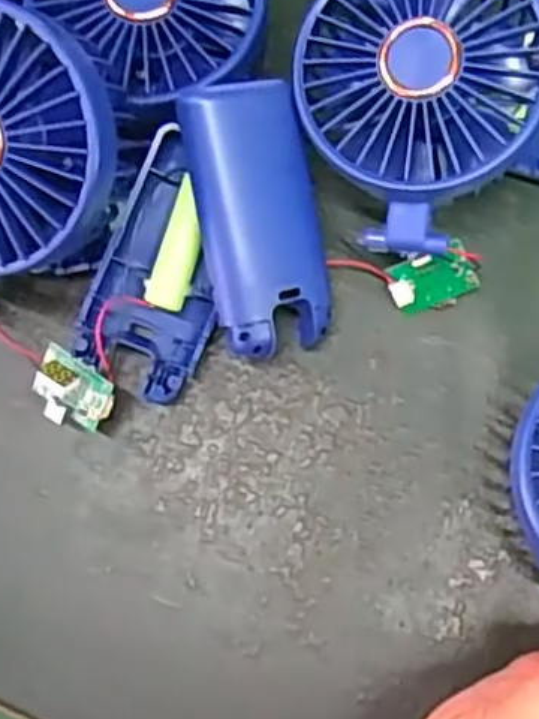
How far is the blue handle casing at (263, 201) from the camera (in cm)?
30.8
